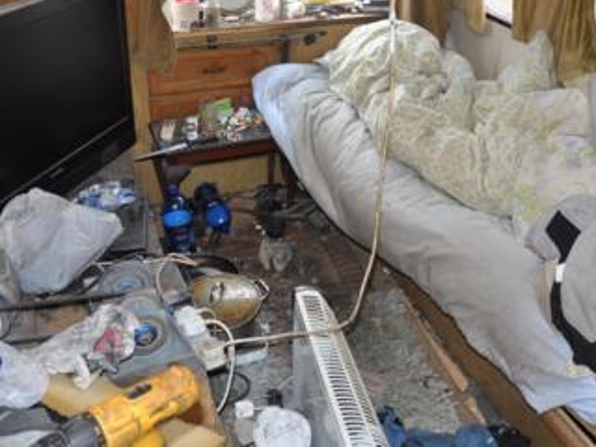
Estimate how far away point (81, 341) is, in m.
1.174
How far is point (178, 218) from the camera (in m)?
2.498
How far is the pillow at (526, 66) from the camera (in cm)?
237.9
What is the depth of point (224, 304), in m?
2.014
